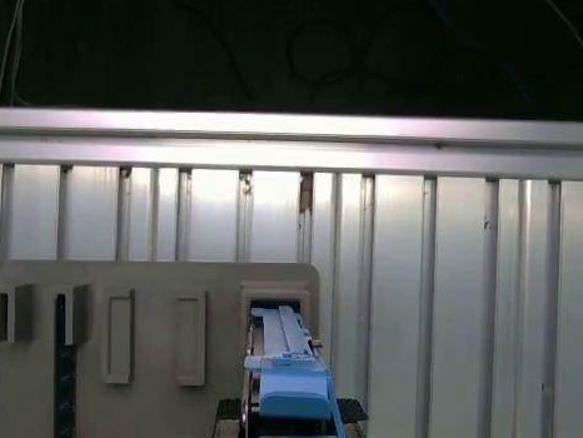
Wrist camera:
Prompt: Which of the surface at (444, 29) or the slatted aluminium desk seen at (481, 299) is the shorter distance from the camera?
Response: The slatted aluminium desk seen at (481, 299), I think.

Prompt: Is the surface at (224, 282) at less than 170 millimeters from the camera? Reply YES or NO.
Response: NO.

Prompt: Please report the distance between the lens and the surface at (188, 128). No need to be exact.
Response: Roughly 323 millimeters.

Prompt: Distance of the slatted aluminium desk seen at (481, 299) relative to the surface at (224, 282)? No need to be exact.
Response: They're about 166 millimeters apart.

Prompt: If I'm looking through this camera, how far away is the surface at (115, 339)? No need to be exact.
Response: 302 millimeters.

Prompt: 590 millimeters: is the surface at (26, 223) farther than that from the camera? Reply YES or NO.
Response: NO.

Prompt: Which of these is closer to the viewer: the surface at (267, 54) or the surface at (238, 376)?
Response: It's the surface at (238, 376).

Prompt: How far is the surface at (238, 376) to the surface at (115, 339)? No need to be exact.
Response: Somewhere around 80 millimeters.

